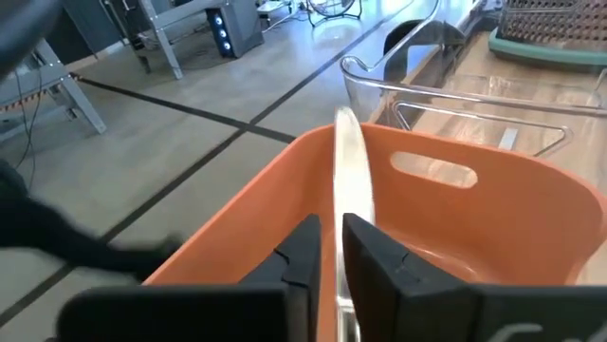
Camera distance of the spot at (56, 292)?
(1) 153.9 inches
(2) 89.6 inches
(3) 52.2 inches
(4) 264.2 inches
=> 3
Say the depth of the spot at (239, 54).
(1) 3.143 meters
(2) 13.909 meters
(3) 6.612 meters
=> 1
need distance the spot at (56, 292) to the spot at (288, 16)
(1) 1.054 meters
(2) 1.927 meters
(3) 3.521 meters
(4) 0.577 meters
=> 3
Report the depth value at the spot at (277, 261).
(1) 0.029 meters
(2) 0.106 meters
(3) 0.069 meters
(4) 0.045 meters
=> 3
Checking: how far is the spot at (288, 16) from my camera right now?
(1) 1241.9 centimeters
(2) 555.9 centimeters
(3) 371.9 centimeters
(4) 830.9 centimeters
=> 3
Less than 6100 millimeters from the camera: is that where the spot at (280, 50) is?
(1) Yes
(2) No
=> 1
